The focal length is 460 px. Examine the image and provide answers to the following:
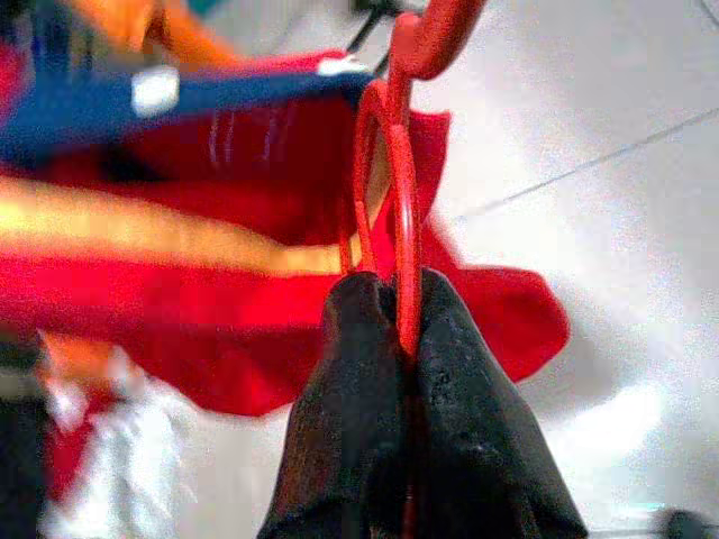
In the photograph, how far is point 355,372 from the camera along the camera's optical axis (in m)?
0.062

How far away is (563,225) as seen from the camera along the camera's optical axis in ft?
2.488

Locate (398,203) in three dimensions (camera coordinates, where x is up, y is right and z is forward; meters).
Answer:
(0.011, 0.007, 0.078)

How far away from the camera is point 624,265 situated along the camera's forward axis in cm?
69.5

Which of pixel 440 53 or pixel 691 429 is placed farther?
pixel 691 429

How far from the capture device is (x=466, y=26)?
0.197 feet

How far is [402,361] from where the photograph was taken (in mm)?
66

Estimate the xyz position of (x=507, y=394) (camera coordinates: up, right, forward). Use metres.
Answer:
(-0.017, 0.020, 0.061)

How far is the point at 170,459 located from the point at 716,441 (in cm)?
108.5

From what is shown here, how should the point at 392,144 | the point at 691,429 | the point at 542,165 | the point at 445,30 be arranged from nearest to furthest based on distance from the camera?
the point at 445,30 < the point at 392,144 < the point at 691,429 < the point at 542,165

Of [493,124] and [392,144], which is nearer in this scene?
[392,144]

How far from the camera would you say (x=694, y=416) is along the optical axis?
0.606m

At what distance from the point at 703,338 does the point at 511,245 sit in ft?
0.997

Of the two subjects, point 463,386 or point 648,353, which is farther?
point 648,353

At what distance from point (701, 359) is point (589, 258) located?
0.202 metres

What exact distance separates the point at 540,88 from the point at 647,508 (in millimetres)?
699

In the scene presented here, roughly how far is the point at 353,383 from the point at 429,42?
1.91 inches

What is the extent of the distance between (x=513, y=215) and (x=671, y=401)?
14.51 inches

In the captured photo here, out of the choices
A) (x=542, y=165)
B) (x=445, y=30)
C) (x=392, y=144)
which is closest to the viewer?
(x=445, y=30)

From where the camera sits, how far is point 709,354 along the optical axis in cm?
61.2

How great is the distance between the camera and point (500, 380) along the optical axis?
2.48 inches

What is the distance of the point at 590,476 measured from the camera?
0.653 m

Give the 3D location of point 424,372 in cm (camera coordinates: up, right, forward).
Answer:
(-1.5, 0.9, 6.4)
